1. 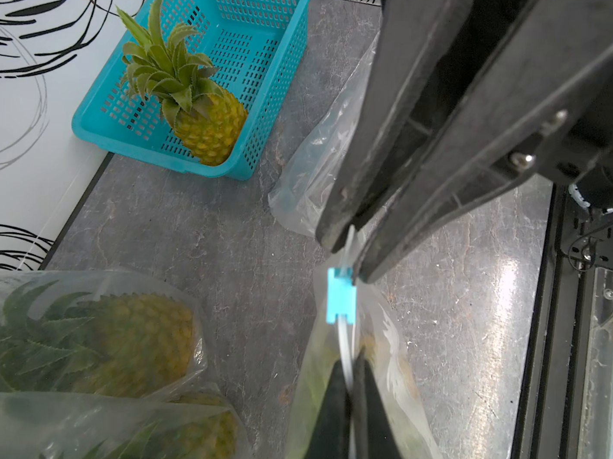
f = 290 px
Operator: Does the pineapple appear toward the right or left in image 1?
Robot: left
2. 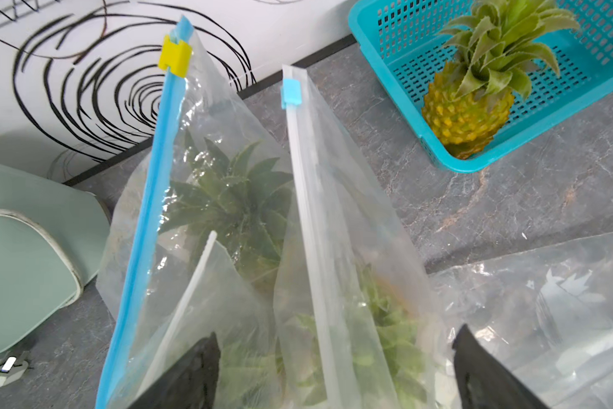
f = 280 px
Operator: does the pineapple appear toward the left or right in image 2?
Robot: right
